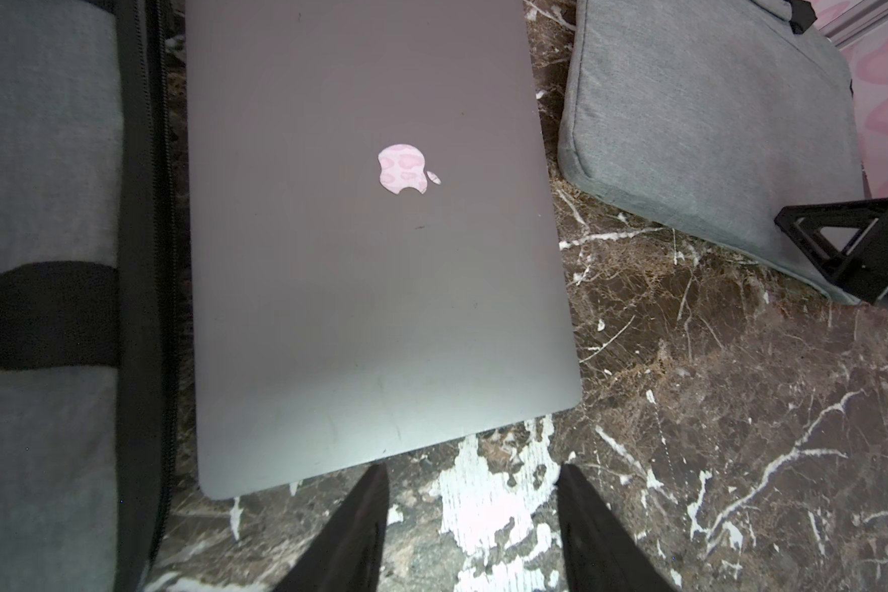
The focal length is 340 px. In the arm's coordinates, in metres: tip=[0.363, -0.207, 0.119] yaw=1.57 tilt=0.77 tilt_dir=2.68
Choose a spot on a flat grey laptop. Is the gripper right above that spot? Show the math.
Flat grey laptop: pixel (340, 276)
Spot straight below the gripper: (402, 424)
Gap right in the picture ~ -0.037 m
Gap up in the picture ~ 0.074 m
Picture right, in the arm's axes = (cos(yaw), sin(yaw)) = (cos(1.57), sin(1.57)) = (0.001, 1.000)
Picture up, in the arm's axes = (-sin(yaw), cos(yaw)) = (-1.000, 0.001)
Move = gap right * picture right + gap up * picture up = -0.037 * (0.001, 1.000) + 0.074 * (-1.000, 0.001) = (-0.074, -0.037) m
Target = tip + move = (0.363, -0.207) + (-0.074, -0.037) = (0.289, -0.244) m
Distance to move = sqrt((-0.074)**2 + (-0.037)**2) = 0.083 m
Lined up (within 0.02 m)? 0.083 >= 0.02, so no
